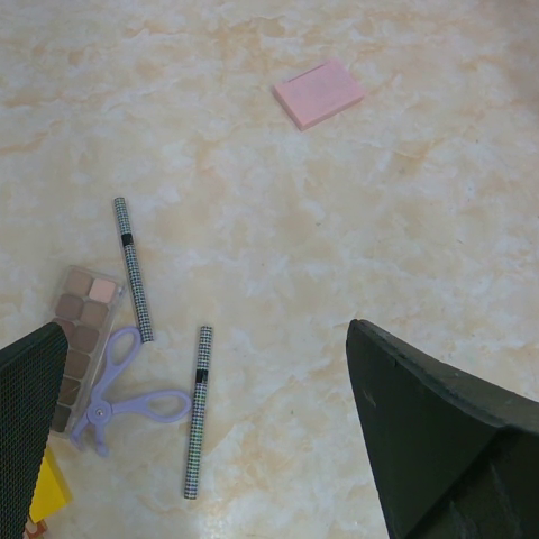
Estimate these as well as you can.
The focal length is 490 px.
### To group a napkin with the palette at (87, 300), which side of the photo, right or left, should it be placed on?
left

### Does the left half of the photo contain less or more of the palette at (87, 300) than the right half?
more

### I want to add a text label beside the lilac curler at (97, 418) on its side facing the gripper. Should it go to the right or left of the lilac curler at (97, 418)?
right

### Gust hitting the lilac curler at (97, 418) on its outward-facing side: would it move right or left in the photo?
right

